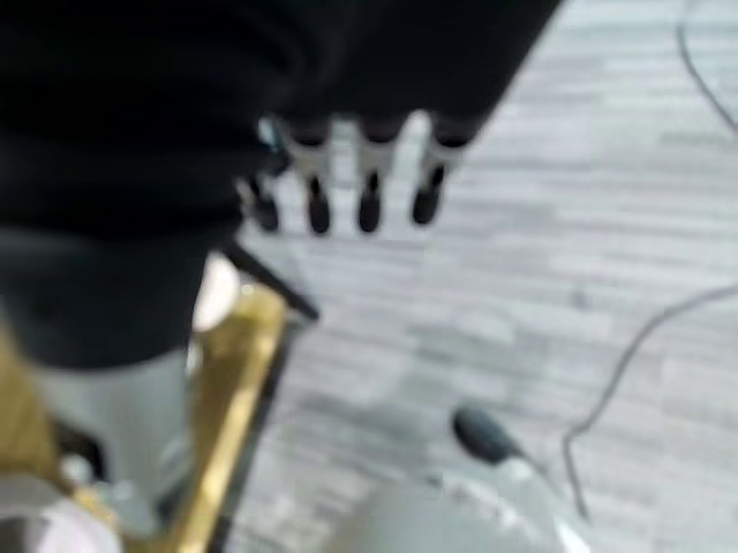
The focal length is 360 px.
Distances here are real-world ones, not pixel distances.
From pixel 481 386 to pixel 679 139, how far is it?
0.503 metres

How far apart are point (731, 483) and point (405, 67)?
630 millimetres

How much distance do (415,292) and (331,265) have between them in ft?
0.590

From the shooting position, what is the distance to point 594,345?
0.526 m

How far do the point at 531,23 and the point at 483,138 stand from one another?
699mm

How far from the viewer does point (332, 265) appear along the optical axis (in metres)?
0.719

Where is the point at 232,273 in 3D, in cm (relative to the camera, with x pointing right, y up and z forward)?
(-14.1, 2.4, 43.1)

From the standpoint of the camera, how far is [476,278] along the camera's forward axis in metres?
0.614

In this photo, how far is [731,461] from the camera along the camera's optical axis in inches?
17.14

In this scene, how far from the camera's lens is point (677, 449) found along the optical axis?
0.457 m

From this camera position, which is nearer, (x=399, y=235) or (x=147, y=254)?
(x=147, y=254)

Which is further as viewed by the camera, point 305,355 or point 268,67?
point 305,355

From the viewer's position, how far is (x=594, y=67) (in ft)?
2.179

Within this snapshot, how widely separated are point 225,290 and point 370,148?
0.332 m

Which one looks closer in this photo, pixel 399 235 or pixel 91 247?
pixel 91 247

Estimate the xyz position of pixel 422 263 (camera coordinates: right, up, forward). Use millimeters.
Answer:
(128, 56, 656)

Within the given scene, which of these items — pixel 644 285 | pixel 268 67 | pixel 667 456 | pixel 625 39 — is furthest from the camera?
pixel 625 39

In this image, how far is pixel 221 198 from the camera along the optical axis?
0.072m

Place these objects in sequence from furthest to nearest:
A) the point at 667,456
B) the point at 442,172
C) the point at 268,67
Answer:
the point at 667,456 → the point at 442,172 → the point at 268,67

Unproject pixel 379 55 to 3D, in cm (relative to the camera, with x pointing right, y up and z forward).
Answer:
(0.6, 5.2, 7.9)

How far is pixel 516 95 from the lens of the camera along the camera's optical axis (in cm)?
70.5

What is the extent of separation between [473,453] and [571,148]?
53.4cm

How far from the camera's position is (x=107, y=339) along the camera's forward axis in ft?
0.262
